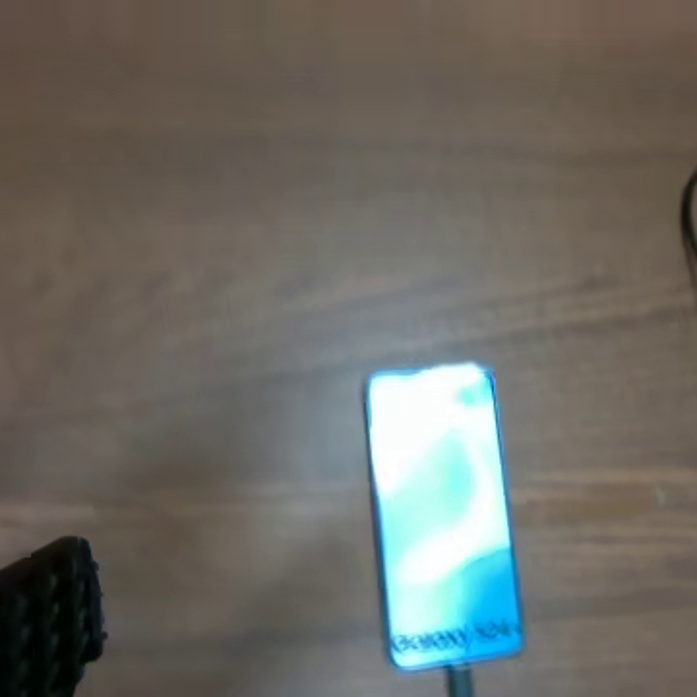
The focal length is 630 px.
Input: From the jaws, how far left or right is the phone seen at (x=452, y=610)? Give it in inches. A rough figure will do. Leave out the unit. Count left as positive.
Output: -1
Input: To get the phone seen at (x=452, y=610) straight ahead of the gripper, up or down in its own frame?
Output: down
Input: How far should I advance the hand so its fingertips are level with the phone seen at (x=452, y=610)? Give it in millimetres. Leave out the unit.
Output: 172
